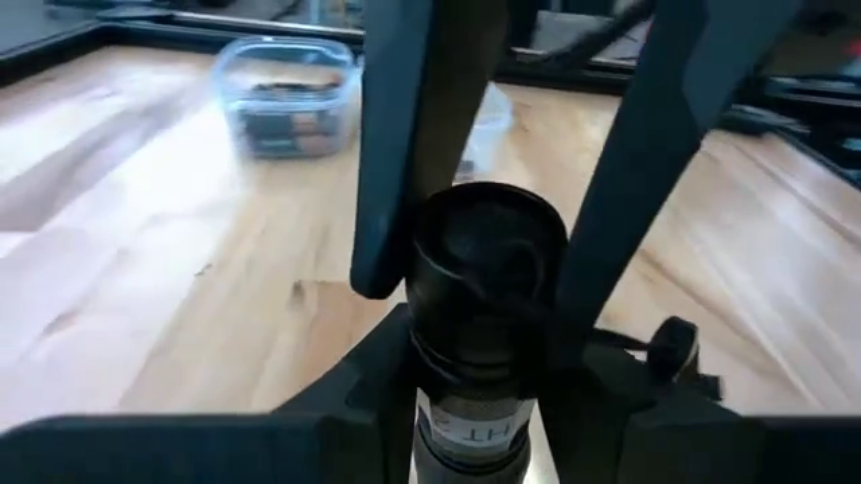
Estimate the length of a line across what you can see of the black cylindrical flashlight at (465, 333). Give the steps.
Actual size ≈ 2.2 cm
Opposite edges: (412, 325), (539, 346)
Size in the image = √((539 - 412)² + (346 - 325)²) = 129 px
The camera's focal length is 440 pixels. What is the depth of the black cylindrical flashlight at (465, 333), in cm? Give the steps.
Depth = focal length × actual size / size in the image = 440 × 2.2 / 129 = 7.5 cm
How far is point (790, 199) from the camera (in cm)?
33.7
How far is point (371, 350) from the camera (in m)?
0.078
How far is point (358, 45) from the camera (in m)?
0.493
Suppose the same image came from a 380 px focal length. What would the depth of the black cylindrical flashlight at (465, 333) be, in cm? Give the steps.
Depth = focal length × actual size / size in the image = 380 × 2.2 / 129 = 6.5 cm
